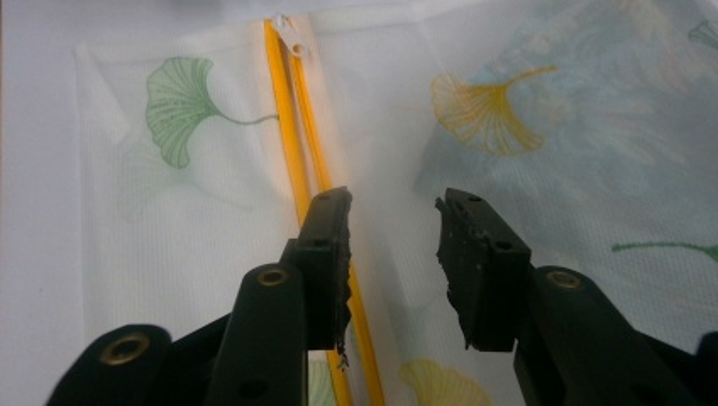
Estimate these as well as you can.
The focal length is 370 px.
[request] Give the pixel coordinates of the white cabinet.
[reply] white cabinet not visible
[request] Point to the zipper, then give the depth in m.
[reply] column 292, row 161, 0.158 m
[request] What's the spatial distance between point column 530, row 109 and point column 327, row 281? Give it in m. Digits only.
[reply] 0.138
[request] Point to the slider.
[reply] column 287, row 34
